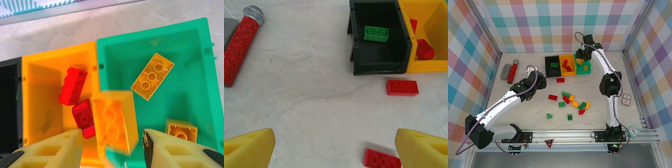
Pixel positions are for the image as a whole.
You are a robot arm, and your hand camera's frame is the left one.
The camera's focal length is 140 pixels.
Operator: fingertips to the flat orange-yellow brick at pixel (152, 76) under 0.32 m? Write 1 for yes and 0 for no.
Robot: 1
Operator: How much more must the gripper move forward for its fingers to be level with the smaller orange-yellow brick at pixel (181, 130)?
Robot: around 0.060 m
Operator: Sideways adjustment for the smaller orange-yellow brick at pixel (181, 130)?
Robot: right 0.086 m
